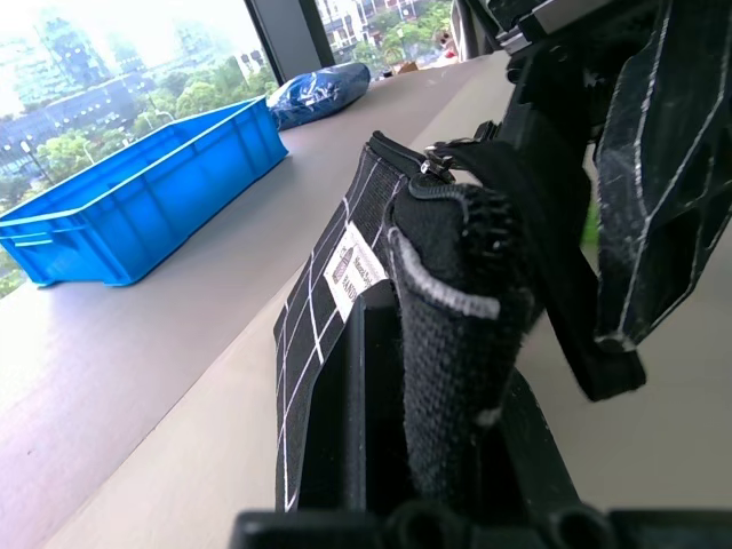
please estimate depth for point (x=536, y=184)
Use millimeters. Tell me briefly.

From where the picture was taken, point (x=536, y=184) is about 83 mm away.

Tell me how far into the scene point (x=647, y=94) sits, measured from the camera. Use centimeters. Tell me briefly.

The distance from the camera to point (x=647, y=94) is 7.0 cm.

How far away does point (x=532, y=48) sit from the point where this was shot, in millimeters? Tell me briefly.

The z-distance from the camera to point (x=532, y=48) is 118 mm.

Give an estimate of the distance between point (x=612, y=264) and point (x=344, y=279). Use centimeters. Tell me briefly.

The vector from point (x=612, y=264) to point (x=344, y=279) has a length of 8.5 cm.

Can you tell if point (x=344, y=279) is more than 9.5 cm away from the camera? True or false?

true

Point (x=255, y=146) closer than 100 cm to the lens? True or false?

true

